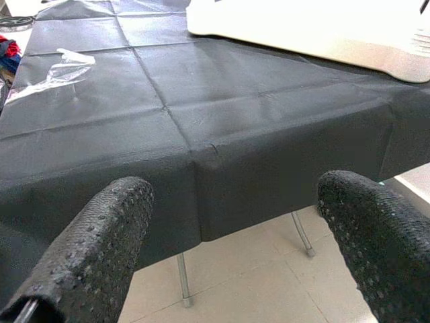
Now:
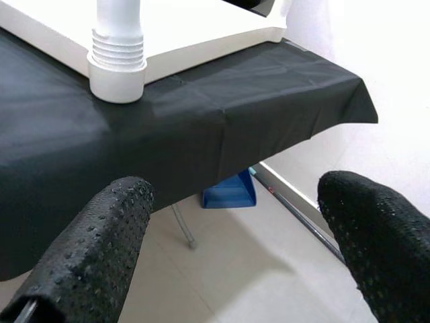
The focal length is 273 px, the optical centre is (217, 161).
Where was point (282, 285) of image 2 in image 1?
hidden
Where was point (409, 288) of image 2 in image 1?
on the gripper
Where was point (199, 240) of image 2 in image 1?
[316, 249]
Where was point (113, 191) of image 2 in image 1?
on the gripper
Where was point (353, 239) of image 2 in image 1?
on the gripper
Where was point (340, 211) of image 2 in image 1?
on the gripper
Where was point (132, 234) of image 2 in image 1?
on the gripper
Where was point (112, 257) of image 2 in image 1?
on the gripper
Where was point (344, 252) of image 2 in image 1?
on the gripper
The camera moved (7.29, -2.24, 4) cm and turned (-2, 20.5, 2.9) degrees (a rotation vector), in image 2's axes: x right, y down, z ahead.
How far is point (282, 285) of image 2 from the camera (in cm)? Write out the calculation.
In image 1: hidden, so can't triangulate
Estimated depth ≈ 94.8 cm
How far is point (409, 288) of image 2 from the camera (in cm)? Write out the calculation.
In image 1: it moves with the camera, so can't triangulate
Estimated depth ≈ 6.1 cm
